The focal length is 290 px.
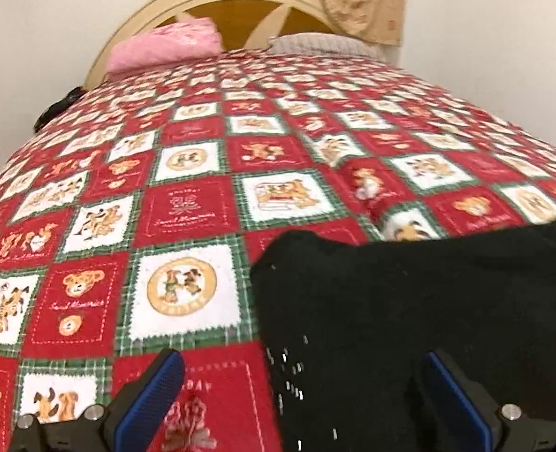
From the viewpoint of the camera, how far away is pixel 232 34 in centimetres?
143.4

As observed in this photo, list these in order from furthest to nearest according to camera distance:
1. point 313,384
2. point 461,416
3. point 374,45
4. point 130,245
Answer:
point 374,45
point 130,245
point 313,384
point 461,416

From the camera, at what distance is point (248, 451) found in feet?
0.346

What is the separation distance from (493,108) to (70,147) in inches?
83.87

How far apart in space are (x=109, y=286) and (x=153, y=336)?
64 mm

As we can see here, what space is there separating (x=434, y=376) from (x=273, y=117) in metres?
0.429

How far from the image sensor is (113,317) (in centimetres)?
16.4

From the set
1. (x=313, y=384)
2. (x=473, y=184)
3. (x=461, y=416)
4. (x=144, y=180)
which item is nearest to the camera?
(x=461, y=416)

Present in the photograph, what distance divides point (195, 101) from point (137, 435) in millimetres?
578

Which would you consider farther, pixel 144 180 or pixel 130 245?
pixel 144 180

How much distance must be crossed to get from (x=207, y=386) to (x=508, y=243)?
204 mm

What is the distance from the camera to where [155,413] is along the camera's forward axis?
2.84 inches

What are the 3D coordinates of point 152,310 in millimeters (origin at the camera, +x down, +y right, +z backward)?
(53, -83, -170)

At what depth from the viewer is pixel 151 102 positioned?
2.072 ft

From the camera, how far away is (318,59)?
1136 millimetres

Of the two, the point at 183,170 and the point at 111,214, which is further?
the point at 183,170

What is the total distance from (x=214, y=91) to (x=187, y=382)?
643 millimetres

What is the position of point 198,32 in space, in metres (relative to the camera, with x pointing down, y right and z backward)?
(-0.991, -0.413, -1.176)

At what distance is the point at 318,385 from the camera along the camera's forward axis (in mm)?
110

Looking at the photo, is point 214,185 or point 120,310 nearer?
point 120,310

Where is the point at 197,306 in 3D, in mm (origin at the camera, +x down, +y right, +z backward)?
(50, -52, -172)

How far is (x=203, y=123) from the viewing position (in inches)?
16.46

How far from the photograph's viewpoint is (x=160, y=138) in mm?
385
